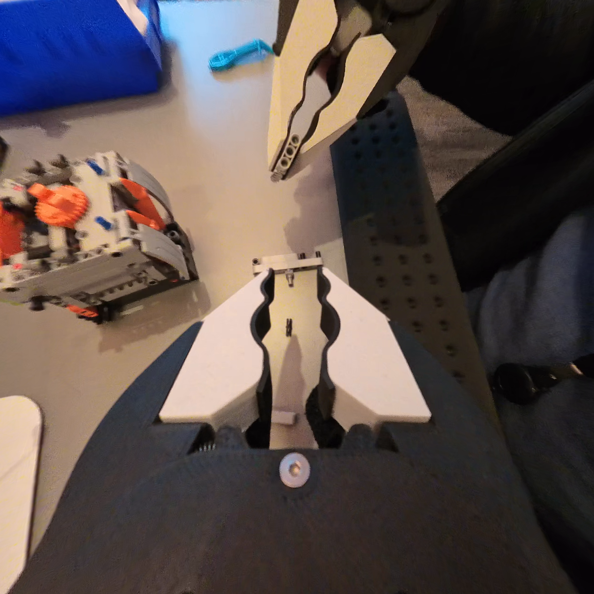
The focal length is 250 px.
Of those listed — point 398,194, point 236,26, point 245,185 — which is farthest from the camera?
point 236,26

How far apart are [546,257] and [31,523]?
1.455ft

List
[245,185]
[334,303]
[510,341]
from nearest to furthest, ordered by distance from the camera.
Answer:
1. [334,303]
2. [510,341]
3. [245,185]

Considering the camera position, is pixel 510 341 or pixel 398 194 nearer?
pixel 510 341

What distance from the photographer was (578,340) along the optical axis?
0.551 feet

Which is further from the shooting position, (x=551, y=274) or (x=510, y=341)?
(x=510, y=341)

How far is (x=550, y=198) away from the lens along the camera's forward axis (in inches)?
7.61

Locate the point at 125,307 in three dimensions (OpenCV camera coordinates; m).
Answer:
(-0.169, 0.010, 0.245)

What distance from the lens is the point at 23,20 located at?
0.253 meters

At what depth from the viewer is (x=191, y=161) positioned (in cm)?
30.4

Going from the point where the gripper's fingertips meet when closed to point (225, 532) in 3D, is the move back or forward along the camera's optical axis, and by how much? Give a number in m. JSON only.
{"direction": "back", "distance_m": 0.110}

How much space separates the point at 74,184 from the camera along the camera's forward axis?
0.174m

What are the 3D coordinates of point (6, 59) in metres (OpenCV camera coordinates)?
(-0.325, -0.266, 0.279)

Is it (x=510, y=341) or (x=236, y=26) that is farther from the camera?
(x=236, y=26)

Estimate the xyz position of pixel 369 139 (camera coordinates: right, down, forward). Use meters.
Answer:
(0.083, -0.180, 0.285)

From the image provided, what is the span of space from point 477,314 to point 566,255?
0.266 ft

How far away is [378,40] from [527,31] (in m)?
0.185

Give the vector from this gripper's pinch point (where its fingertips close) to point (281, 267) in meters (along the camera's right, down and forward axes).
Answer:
(-0.016, -0.014, 0.098)

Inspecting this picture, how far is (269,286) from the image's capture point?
0.408 feet

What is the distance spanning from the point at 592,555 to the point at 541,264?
0.215 m

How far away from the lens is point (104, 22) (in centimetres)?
26.6

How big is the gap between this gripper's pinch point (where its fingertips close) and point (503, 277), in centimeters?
20.8

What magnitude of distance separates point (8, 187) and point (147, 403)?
0.730ft

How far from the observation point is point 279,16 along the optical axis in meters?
0.145

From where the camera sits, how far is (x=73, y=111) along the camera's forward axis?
336 millimetres

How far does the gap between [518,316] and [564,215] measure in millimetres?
83

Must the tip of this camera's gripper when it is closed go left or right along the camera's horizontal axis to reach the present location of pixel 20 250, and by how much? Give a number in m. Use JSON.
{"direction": "left", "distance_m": 0.192}
